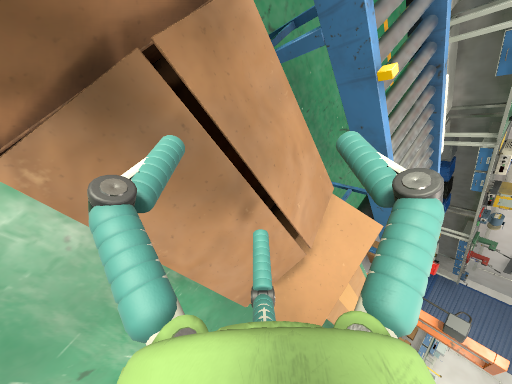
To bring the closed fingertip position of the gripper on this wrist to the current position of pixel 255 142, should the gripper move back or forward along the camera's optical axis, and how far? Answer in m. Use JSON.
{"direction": "forward", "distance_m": 0.059}

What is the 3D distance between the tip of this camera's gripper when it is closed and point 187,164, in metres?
0.068

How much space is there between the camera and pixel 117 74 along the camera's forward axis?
11.7cm

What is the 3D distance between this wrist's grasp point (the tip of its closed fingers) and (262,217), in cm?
9.3

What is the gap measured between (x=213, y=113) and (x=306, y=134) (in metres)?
0.148

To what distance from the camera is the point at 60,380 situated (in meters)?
0.255

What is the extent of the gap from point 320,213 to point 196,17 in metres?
0.272

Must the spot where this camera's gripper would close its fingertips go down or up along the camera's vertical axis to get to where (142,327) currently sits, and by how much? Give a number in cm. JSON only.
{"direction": "down", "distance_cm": 4.2}

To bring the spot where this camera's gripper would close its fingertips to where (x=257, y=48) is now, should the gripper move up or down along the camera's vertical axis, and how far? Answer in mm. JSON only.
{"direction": "up", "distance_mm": 132}

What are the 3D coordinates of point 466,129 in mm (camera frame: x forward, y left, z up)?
(3040, -3374, 1002)

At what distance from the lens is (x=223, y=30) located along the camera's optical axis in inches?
6.11

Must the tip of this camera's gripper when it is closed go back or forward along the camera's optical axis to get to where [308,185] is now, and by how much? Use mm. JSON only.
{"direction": "forward", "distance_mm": 139}

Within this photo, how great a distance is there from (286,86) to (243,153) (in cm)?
10.7

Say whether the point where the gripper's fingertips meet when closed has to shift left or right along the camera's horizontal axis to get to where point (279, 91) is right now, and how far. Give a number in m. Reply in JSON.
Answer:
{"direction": "right", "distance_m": 0.023}

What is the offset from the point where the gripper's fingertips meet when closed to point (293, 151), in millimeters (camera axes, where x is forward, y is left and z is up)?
(108, -44, 44)

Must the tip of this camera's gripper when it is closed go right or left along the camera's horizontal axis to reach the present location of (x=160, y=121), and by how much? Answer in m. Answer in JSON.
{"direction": "left", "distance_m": 0.072}

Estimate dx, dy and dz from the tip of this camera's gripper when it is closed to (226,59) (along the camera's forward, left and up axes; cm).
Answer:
(2.9, 2.8, 10.4)

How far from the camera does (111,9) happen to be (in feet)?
0.365

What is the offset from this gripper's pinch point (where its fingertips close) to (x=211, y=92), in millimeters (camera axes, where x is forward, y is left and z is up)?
(20, 38, 72)

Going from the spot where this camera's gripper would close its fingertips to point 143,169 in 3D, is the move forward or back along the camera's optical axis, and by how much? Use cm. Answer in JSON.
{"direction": "back", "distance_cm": 5.1}
